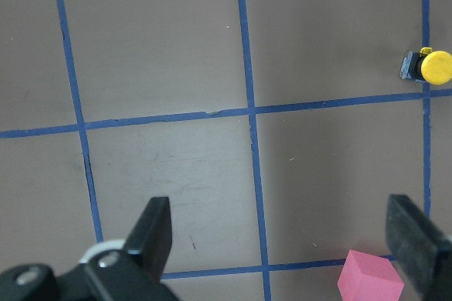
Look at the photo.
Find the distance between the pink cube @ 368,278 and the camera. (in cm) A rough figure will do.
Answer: 46 cm.
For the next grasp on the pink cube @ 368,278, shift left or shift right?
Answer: Right.
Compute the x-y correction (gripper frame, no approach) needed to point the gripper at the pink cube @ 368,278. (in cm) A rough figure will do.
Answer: 13 cm to the right, then 23 cm down.
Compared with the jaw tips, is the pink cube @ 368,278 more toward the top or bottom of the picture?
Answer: Bottom.
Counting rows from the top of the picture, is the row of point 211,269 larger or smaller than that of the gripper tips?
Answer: Larger.
